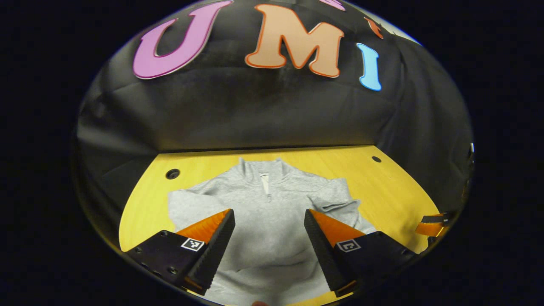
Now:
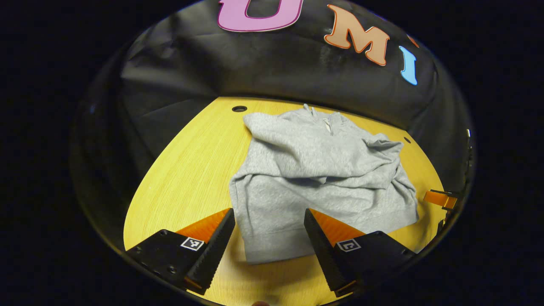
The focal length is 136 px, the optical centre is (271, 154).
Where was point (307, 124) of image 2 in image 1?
[239, 190]
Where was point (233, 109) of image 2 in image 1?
[166, 174]
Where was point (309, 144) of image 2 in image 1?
hidden
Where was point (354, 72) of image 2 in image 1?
[297, 98]
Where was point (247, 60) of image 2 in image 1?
[168, 113]
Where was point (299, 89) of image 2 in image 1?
[233, 135]
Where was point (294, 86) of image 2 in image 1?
[226, 134]
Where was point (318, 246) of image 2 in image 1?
on the gripper
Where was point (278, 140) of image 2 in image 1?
hidden
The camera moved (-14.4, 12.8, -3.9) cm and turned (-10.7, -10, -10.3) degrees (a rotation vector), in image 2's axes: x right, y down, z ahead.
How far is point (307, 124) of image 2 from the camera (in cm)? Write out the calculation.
Match in image 1: (239, 190)
Lens distortion: too large to triangulate
Depth by eye: about 38.4 cm
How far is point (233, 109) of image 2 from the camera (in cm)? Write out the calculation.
Match in image 1: (166, 174)
Lens distortion: too large to triangulate
Depth by eye: about 44.6 cm
